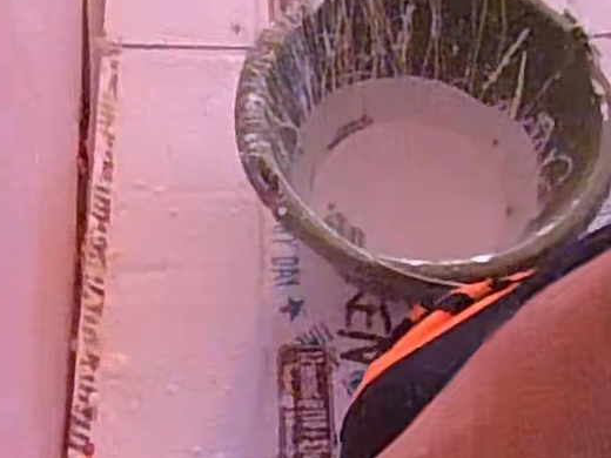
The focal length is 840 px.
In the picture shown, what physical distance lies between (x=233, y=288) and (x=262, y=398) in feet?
0.294

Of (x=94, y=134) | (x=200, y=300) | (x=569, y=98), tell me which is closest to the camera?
(x=569, y=98)

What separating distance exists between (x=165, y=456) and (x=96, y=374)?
78mm

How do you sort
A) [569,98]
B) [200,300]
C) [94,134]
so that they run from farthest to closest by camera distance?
[94,134] → [200,300] → [569,98]

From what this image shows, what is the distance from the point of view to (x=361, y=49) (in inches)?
24.50

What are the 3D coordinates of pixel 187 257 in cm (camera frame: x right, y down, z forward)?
(-9.2, 2.2, 65.6)

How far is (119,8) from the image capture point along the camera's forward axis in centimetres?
73.7

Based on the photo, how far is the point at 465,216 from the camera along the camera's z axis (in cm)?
67.5

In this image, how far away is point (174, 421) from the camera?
0.598 meters

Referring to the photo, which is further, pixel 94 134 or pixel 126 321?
pixel 94 134

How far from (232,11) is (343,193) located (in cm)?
20.5

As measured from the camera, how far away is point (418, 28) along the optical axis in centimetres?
61.6

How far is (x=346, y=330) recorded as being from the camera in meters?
0.630

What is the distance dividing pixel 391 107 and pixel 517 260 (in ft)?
0.742

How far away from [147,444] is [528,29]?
39.5 centimetres

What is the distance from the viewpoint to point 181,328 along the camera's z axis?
62.9 cm

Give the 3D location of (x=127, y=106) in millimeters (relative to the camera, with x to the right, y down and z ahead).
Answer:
(-151, -104, 714)

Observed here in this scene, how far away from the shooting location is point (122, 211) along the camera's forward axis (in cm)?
66.8

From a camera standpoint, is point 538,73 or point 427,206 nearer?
point 538,73

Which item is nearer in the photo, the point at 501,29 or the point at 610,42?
the point at 501,29

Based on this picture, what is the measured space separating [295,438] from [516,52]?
0.320 meters

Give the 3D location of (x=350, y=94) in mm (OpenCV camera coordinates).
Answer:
(37, -109, 677)

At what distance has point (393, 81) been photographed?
66.8 cm
